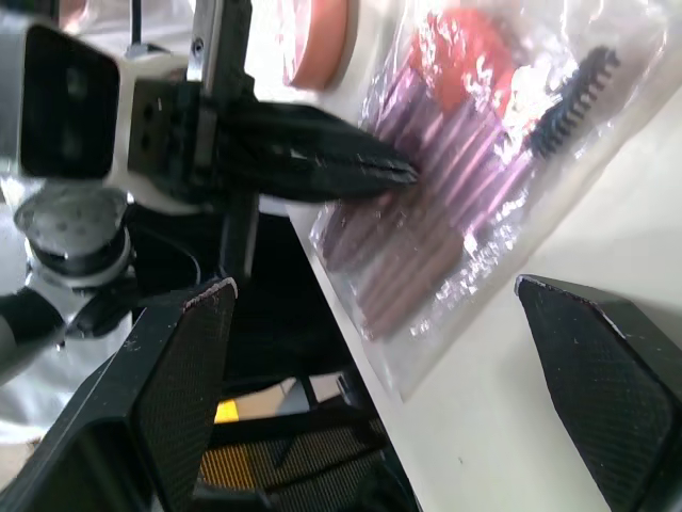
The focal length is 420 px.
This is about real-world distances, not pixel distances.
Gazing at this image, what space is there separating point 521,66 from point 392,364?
0.356 ft

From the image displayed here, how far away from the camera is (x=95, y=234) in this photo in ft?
0.853

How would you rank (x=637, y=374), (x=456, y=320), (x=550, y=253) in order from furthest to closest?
1. (x=456, y=320)
2. (x=550, y=253)
3. (x=637, y=374)

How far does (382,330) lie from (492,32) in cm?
10.5

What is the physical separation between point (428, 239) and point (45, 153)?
113 millimetres

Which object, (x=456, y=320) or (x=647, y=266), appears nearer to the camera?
(x=647, y=266)

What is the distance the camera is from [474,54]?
0.359 ft

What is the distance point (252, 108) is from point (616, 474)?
14.1 cm

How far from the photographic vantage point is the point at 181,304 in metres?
0.072

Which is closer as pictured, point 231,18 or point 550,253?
point 550,253

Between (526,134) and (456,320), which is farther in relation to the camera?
(456,320)

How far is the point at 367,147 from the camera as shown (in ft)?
0.421

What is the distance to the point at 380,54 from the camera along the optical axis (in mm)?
152

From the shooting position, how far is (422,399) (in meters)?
0.144

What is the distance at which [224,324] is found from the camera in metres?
0.093

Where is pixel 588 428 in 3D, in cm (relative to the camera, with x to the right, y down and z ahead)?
(4.5, 3.2, 7.5)

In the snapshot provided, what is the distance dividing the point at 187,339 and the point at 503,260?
79 mm

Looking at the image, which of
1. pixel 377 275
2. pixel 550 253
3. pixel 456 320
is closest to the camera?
pixel 550 253

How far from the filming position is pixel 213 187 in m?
0.156

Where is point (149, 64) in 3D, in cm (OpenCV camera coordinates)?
(-6.8, -6.6, 14.4)

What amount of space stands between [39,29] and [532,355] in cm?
15.0

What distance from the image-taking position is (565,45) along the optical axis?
0.088m

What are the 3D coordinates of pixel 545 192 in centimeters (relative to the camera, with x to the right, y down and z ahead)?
(4.7, -1.4, 9.6)
